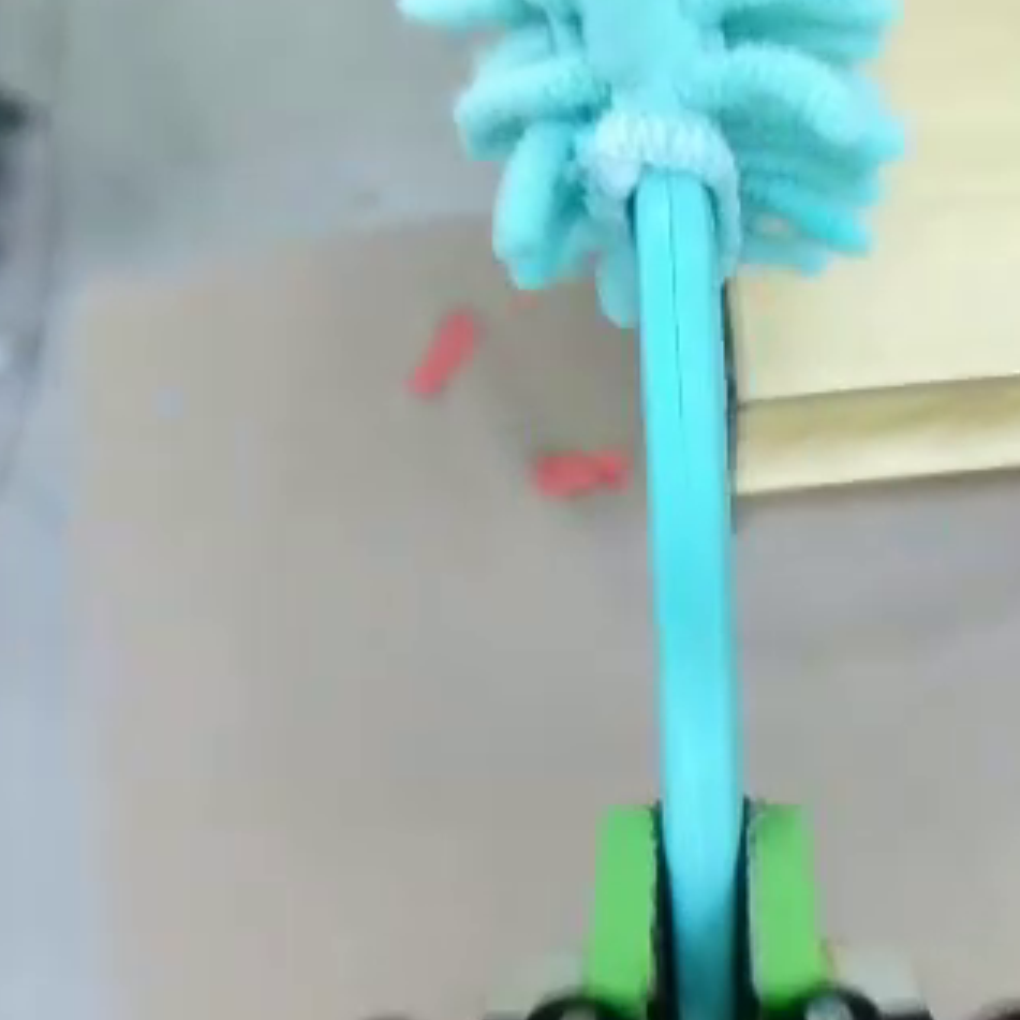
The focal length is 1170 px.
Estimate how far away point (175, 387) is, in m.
0.670
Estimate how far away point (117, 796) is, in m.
0.646
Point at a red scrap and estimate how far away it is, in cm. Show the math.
Position in the image: (458, 336)
Endpoints: (424, 396), (468, 314)
Apparent size = √((468 − 424)² + (396 − 314)²) = 93 px
True size ≈ 5.4 cm
Depth = focal length × true size / apparent size = 1170 × 5.4 / 93 = 67.9 cm
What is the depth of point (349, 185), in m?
1.635
